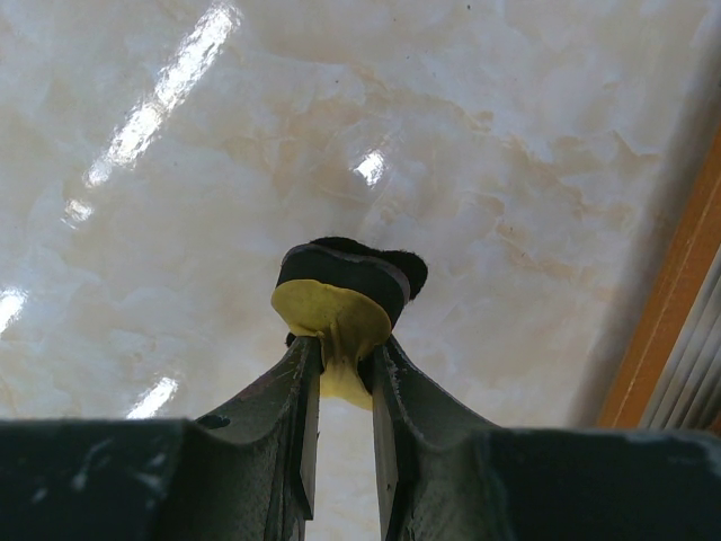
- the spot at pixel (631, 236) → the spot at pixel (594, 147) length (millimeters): 50
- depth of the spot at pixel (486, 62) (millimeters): 163
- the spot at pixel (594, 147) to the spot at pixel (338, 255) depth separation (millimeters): 61
